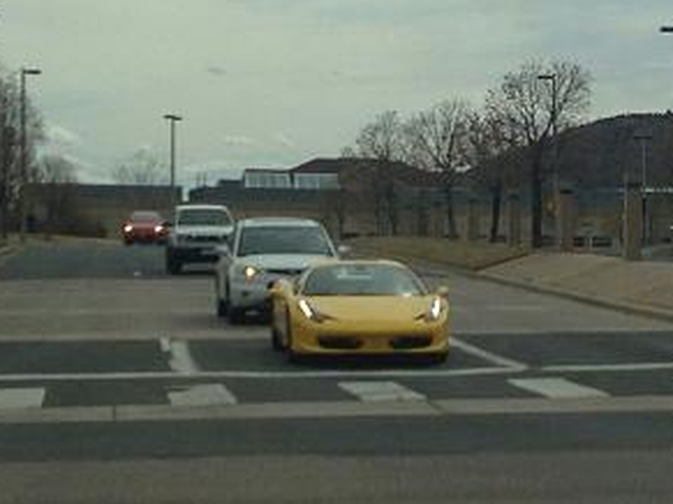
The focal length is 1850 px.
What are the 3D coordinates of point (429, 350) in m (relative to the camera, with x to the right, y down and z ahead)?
(1.06, 1.13, 21.25)

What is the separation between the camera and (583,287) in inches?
1427

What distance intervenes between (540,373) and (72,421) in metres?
6.30

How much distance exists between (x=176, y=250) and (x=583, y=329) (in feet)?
59.6

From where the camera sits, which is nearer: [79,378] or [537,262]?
[79,378]

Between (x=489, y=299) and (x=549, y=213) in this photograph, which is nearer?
(x=489, y=299)

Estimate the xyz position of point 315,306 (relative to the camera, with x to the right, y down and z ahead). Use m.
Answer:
(-0.24, 0.63, 21.43)

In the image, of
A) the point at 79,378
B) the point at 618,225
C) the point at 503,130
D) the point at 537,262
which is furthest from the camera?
the point at 618,225

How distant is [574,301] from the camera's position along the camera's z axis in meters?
35.0

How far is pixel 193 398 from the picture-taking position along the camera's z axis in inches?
699

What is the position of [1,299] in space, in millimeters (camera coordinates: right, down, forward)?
(-6424, 908, 35355)

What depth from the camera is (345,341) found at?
21.1 m

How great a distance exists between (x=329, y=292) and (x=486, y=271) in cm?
2317

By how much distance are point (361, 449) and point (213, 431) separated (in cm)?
175

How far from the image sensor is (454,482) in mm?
12027

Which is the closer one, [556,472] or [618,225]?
[556,472]

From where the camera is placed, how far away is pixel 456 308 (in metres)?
31.9

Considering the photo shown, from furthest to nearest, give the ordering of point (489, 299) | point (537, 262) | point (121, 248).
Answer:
point (121, 248) → point (537, 262) → point (489, 299)

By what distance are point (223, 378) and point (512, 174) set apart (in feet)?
119

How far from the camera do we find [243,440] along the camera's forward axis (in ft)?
47.3

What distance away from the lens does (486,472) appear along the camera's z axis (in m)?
12.5

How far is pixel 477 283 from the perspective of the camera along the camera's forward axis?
41976mm

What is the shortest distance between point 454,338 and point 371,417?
31.1ft
